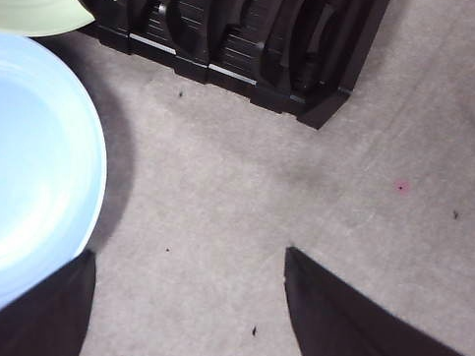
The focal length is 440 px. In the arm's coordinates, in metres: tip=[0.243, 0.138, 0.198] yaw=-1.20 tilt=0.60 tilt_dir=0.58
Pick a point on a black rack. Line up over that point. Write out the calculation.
Black rack: pixel (303, 0)
Spot straight below the gripper: (224, 257)
Gap right in the picture ≈ 0.053 m
Gap up in the picture ≈ 0.161 m
Picture right, in the arm's axes = (cos(yaw), sin(yaw)) = (cos(-1.20), sin(-1.20)) = (0.362, -0.932)
Picture up, in the arm's axes = (-sin(yaw), cos(yaw)) = (0.932, 0.362)
Move = gap right × picture right + gap up × picture up = 0.053 × (0.362, -0.932) + 0.161 × (0.932, 0.362) = (0.169, 0.009) m
Target = tip + move = (0.243, 0.138) + (0.169, 0.009) = (0.412, 0.147) m
Length of the move = √(0.169² + 0.009²) = 0.169 m
Lined up before the move (within 0.02 m)? 0.169 ≥ 0.02, so no
